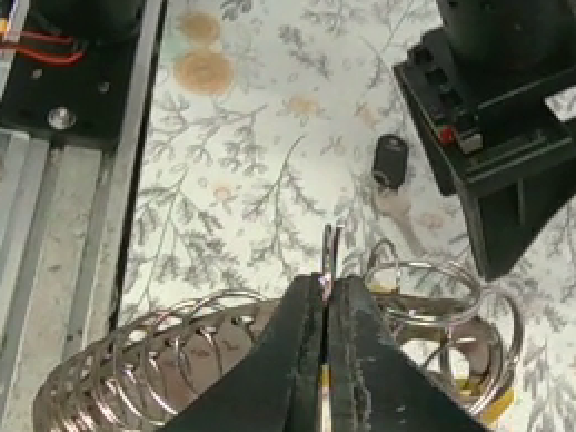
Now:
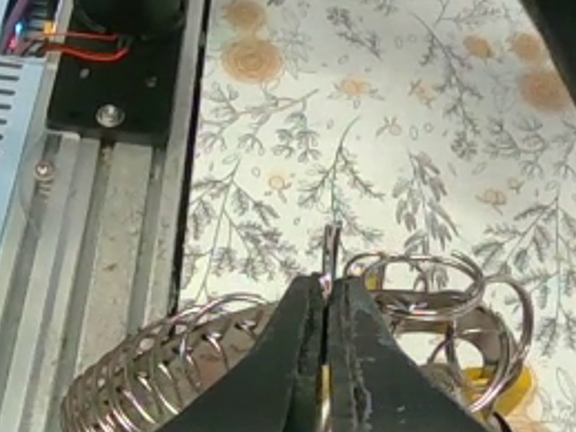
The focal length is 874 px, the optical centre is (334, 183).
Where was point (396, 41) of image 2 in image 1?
[345, 63]
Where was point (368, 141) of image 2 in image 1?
[312, 159]
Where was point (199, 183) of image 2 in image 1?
[146, 190]
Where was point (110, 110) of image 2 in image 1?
[61, 112]
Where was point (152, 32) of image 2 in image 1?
[107, 37]
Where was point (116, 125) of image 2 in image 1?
[67, 128]
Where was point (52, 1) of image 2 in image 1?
out of view
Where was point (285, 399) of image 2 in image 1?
on the gripper
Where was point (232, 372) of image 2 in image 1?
on the gripper
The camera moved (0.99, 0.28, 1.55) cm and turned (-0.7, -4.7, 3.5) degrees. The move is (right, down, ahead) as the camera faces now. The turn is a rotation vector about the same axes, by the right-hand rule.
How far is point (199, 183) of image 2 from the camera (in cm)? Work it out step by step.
In image 1: (146, 190)
Lens distortion: small
Without the rotation = (146, 190) rotated by (0.7, 4.7, -3.5) degrees = (220, 188)
Parallax in x = 220 − 199 = 21 px
Pixels from centre = 220 − 334 = -114 px
Depth = (focal length × move right − pixels from centre × move ahead) ÷ parallax = (874 × 0.99 − (-114) × 1.55) ÷ 21 = (865.26 − (-176.7)) ÷ 21 = 1041.96 ÷ 21 = 49.6 cm
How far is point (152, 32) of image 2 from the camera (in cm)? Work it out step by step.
In image 1: (107, 37)
Lens distortion: small
Without the rotation = (107, 37) rotated by (0.7, 4.7, -3.5) degrees = (173, 40)
Parallax in x = 173 − 152 = 21 px
Pixels from centre = 173 − 334 = -161 px
Depth = (focal length × move right − pixels from centre × move ahead) ÷ parallax = (874 × 0.99 − (-161) × 1.55) ÷ 21 = (865.26 − (-249.55)) ÷ 21 = 1114.81 ÷ 21 = 53.1 cm
